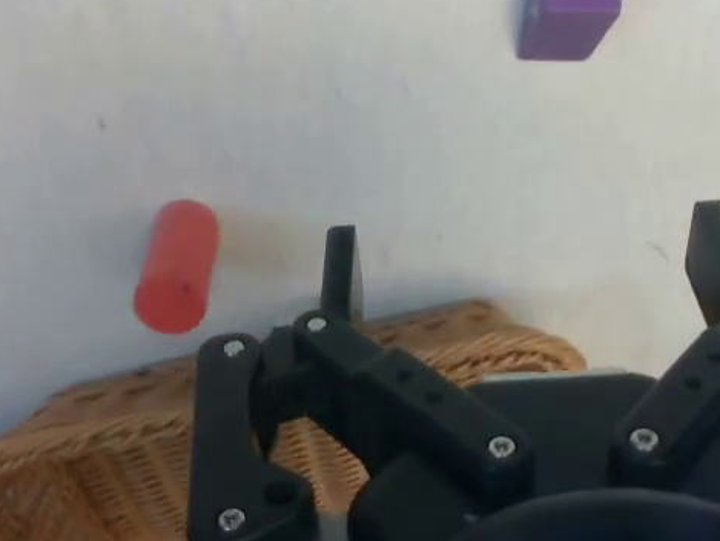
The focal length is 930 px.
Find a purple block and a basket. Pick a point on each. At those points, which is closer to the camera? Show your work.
Purple block: at (565, 20), depth ≈ 35.1 cm
Basket: at (74, 500), depth ≈ 49.8 cm
Depths: 35.1 < 49.8
Answer: purple block
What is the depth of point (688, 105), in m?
0.404
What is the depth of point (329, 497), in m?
0.524
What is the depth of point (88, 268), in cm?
43.2
